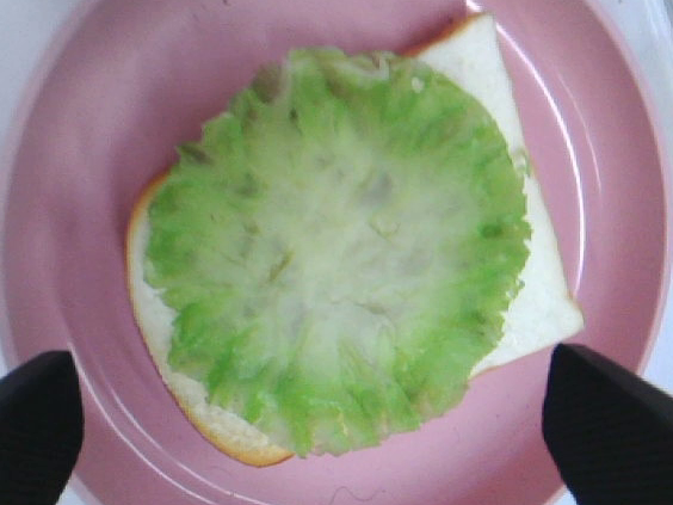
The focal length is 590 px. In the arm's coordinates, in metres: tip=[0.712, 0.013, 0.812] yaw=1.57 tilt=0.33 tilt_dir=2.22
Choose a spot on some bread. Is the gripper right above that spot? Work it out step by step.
Bread: at (542, 316)
Where the gripper would land: (263, 316)
Offset right in the picture: about 0.095 m
Offset up in the picture: about -0.007 m
Picture right, in the arm's axes = (cos(yaw), sin(yaw)) = (cos(1.57), sin(1.57)) = (0.001, 1.000)
Picture up, in the arm's axes = (-sin(yaw), cos(yaw)) = (-1.000, 0.001)
Move = offset right * picture right + offset up * picture up = 0.095 * (0.001, 1.000) + (-0.007) * (-1.000, 0.001) = (0.007, 0.095) m
New position = tip + move = (0.712, 0.013) + (0.007, 0.095) = (0.719, 0.108) m
Distance to move = sqrt(0.007^2 + 0.095^2) = 0.095 m
Lined up (within 0.02 m)? 0.095 >= 0.02, so no
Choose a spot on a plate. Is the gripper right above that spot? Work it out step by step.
Plate: at (154, 54)
Where the gripper would land: (263, 316)
Offset right in the picture: about -0.027 m
Offset up in the picture: about 0.073 m
Picture right, in the arm's axes = (cos(yaw), sin(yaw)) = (cos(1.57), sin(1.57)) = (0.001, 1.000)
Picture up, in the arm's axes = (-sin(yaw), cos(yaw)) = (-1.000, 0.001)
Move = offset right * picture right + offset up * picture up = -0.027 * (0.001, 1.000) + 0.073 * (-1.000, 0.001) = (-0.073, -0.027) m
New position = tip + move = (0.712, 0.013) + (-0.073, -0.027) = (0.639, -0.014) m
Distance to move = sqrt((-0.073)^2 + (-0.027)^2) = 0.078 m
Lined up (within 0.02 m)? 0.078 >= 0.02, so no
